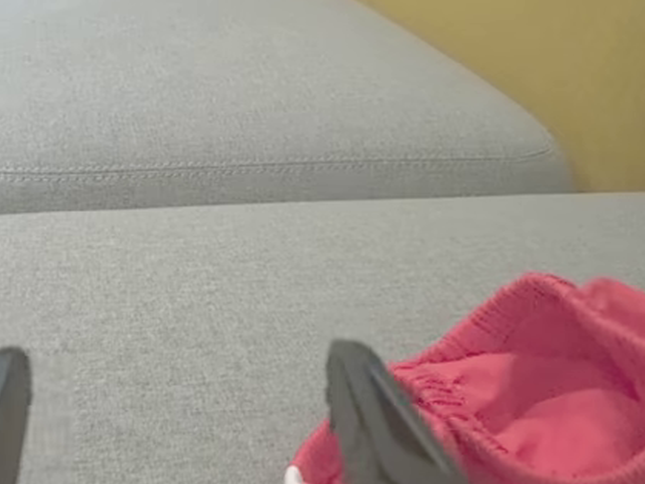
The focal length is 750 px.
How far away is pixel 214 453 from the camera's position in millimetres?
244

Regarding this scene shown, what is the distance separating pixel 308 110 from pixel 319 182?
72mm

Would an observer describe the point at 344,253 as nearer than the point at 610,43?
Yes

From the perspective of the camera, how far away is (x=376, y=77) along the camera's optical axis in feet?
2.348

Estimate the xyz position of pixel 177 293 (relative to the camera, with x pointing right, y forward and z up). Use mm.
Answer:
(-64, 330, -23)

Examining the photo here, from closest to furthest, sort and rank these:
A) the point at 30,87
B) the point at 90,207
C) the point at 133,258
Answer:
the point at 133,258, the point at 90,207, the point at 30,87

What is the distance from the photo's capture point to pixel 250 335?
0.305 m

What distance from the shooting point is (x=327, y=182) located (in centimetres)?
61.1

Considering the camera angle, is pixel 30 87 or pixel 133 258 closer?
pixel 133 258

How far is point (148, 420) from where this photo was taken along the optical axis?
25.2 centimetres

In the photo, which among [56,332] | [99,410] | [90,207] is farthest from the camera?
[90,207]

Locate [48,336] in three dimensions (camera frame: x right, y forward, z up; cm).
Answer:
(-10.9, 28.6, -3.8)

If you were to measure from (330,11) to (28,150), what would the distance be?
478 millimetres

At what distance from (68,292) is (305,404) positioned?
12.2 centimetres

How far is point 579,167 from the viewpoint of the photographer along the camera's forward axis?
772 millimetres

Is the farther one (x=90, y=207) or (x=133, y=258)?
(x=90, y=207)

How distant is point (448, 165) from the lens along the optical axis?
25.63 inches

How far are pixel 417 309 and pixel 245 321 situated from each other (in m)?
0.076

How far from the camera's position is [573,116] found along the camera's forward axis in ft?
2.550

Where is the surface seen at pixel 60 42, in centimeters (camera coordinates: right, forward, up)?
(-24.9, 70.2, 19.2)

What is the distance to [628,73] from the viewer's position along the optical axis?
720mm

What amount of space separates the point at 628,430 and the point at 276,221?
235mm

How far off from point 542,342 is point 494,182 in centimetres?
43.1
